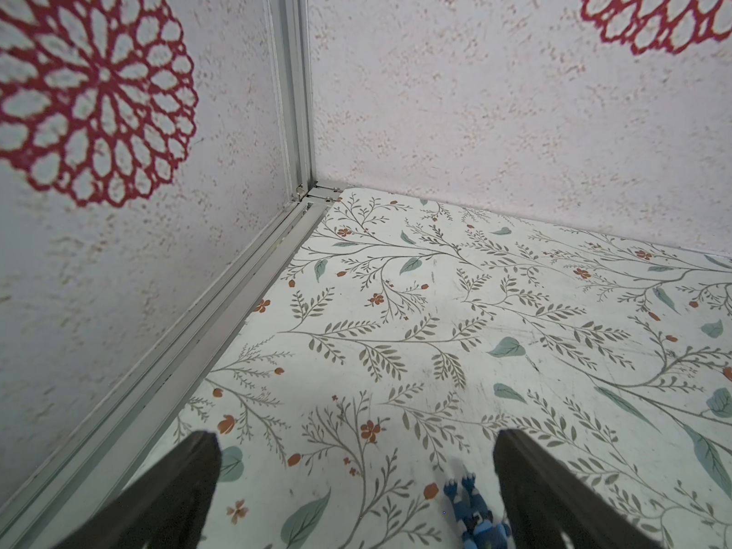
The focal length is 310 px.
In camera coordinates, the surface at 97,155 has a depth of 8 in.
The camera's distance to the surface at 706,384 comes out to 9 in.
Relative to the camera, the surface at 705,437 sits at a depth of 8 in.
